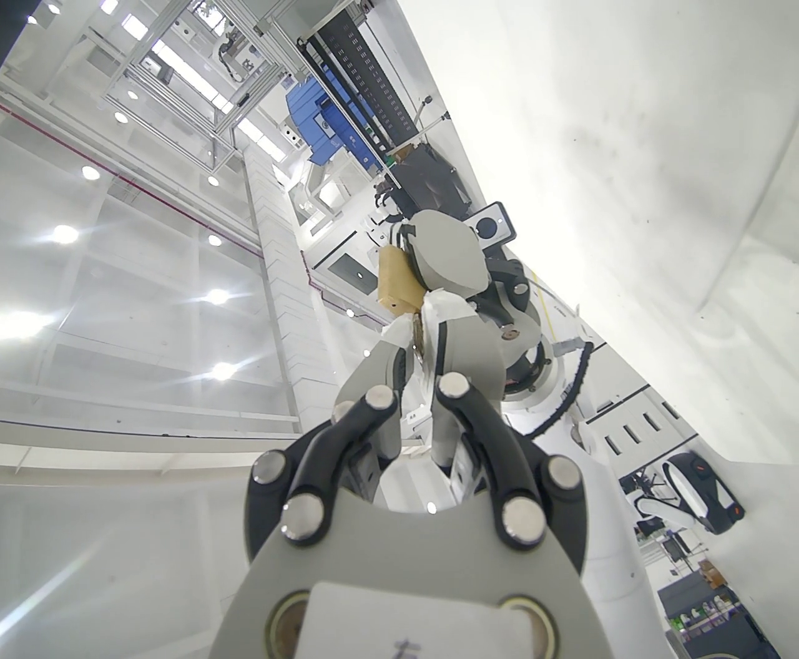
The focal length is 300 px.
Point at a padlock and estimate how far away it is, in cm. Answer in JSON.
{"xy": [396, 281], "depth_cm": 13.9}
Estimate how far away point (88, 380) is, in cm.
236.5
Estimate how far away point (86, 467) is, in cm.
201.7
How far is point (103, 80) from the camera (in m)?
3.652
